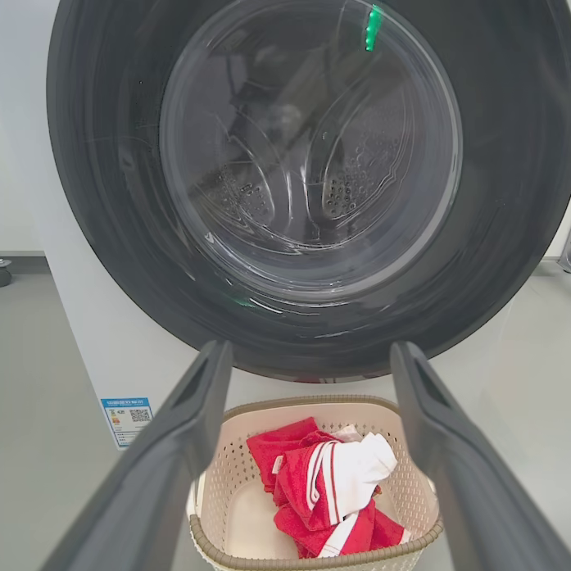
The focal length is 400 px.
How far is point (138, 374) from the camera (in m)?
0.56
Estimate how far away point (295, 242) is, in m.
0.51
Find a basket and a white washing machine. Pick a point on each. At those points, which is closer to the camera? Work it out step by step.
Basket: pixel (240, 542), depth ≈ 54.1 cm
White washing machine: pixel (298, 157), depth ≈ 45.3 cm
Compare the depths: 45.3 < 54.1
Closer to the camera: white washing machine
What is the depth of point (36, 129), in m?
0.38
